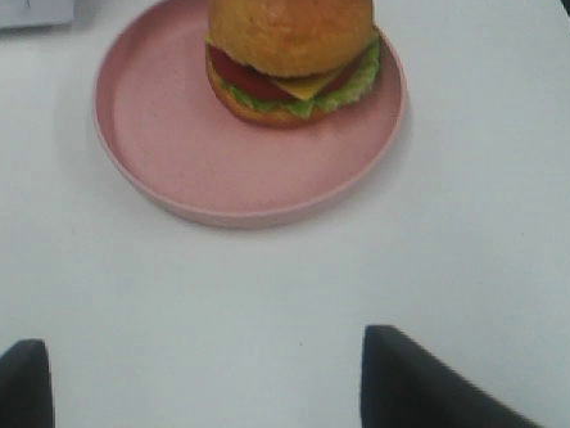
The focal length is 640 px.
**Question:** Locate the burger and estimate the distance from the camera (inches).
**Answer:** 293,27, 14.9 inches

**Question:** Find the plate and give the pixel.
**Answer:** 170,130

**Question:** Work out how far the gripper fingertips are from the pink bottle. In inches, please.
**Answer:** This image doesn't seem to have a pink bottle in it.

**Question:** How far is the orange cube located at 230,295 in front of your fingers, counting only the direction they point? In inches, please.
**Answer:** I don't see the orange cube anywhere in the frame.

